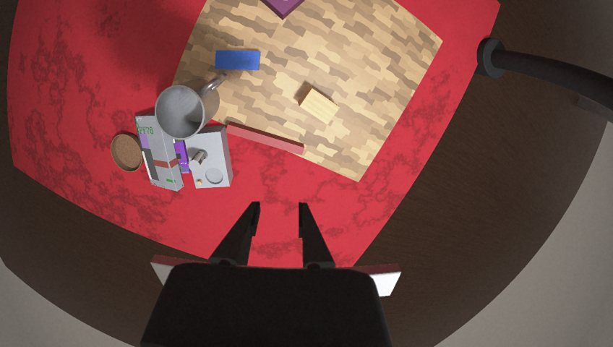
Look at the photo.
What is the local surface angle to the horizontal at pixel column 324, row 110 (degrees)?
approximately 0°
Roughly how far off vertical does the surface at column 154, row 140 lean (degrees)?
approximately 67°
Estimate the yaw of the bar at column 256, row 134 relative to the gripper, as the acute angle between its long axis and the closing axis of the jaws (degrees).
approximately 19°
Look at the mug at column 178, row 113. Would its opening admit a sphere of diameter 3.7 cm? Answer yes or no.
yes
